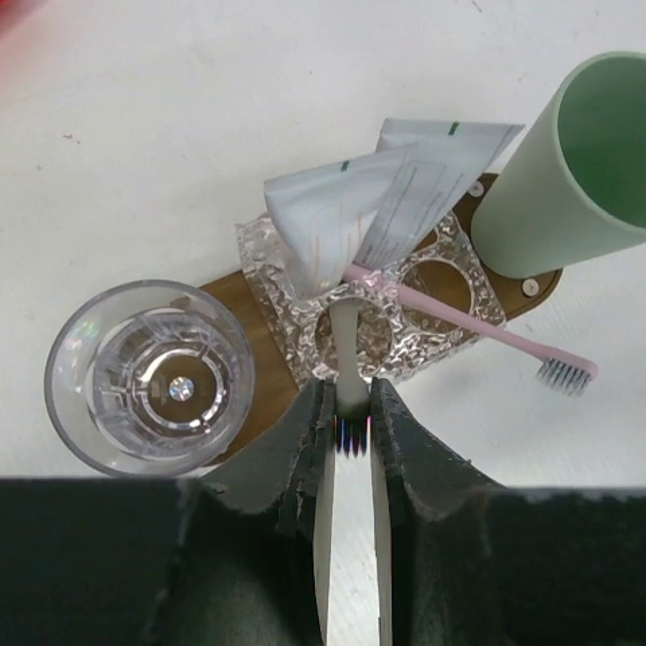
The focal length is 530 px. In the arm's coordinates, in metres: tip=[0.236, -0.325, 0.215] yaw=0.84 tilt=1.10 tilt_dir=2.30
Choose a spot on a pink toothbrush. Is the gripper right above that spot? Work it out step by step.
Pink toothbrush: at (563, 370)
Where the gripper would land: (353, 392)
Offset right in the picture ≈ 0.096 m
Offset up in the picture ≈ 0.015 m
Picture right, in the arm's axes = (cos(yaw), sin(yaw)) = (cos(0.84), sin(0.84)) = (0.667, 0.745)
Picture up, in the arm's axes = (-sin(yaw), cos(yaw)) = (-0.745, 0.667)
Move = offset right * picture right + offset up * picture up = 0.096 * (0.667, 0.745) + 0.015 * (-0.745, 0.667) = (0.053, 0.082) m
Target = tip + move = (0.236, -0.325) + (0.053, 0.082) = (0.289, -0.243) m
Length of the move = sqrt(0.053^2 + 0.082^2) = 0.098 m
Lined up (within 0.02 m)? 0.098 >= 0.02, so no
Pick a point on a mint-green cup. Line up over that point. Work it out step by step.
Mint-green cup: at (617, 168)
Where the gripper would land: (353, 392)
Offset right in the picture ≈ 0.165 m
Offset up in the picture ≈ 0.135 m
Picture right, in the arm's axes = (cos(yaw), sin(yaw)) = (cos(0.84), sin(0.84)) = (0.667, 0.745)
Picture up, in the arm's axes = (-sin(yaw), cos(yaw)) = (-0.745, 0.667)
Move = offset right * picture right + offset up * picture up = 0.165 * (0.667, 0.745) + 0.135 * (-0.745, 0.667) = (0.009, 0.213) m
Target = tip + move = (0.236, -0.325) + (0.009, 0.213) = (0.245, -0.112) m
Length of the move = sqrt(0.009^2 + 0.213^2) = 0.213 m
Lined up already (within 0.02 m)? 0.213 >= 0.02, so no
